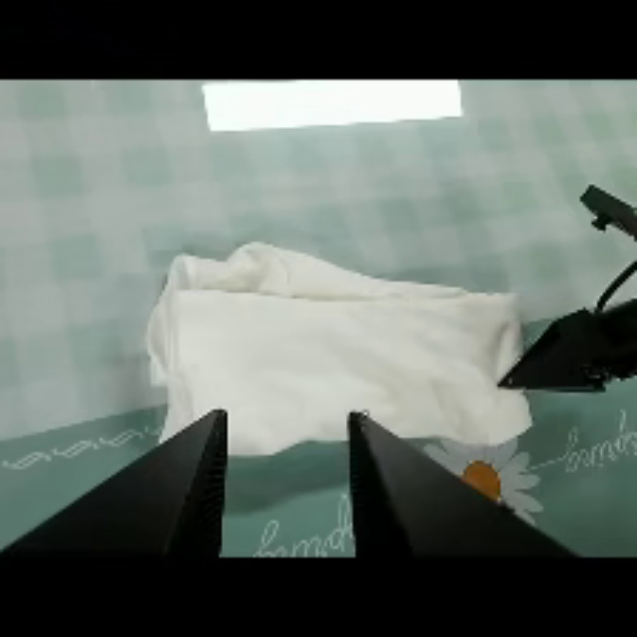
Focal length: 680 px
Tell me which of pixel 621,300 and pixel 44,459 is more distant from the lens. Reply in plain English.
Pixel 621,300, it's more distant.
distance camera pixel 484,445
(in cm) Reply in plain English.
Maybe 58 centimeters.
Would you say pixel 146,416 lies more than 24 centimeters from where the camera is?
yep
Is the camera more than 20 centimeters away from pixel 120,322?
yep
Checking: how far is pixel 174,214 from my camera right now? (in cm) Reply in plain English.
Its depth is about 60 centimeters.
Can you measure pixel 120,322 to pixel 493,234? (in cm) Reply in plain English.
Close to 39 centimeters.
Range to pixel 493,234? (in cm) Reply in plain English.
I'd say 70 centimeters.
